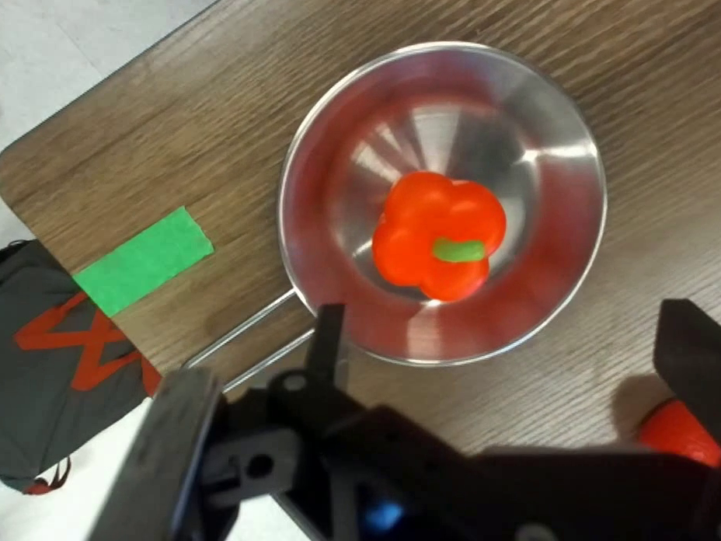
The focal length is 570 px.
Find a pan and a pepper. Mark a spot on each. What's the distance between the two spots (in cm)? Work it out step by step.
Pan: at (555, 221), depth ≈ 26.4 cm
Pepper: at (415, 226), depth ≈ 23.0 cm
Gap in the image plane ≈ 6.5 cm
Depth gap = 26.4 - 23.0 = 3.4 cm
Straight-line distance = sqrt(gap in the image plane^2 + depth gap^2) = sqrt(6.5^2 + 3.4^2) = 7.3 cm
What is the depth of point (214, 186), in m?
0.25
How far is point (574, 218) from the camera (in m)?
0.26
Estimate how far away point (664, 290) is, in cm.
29.0
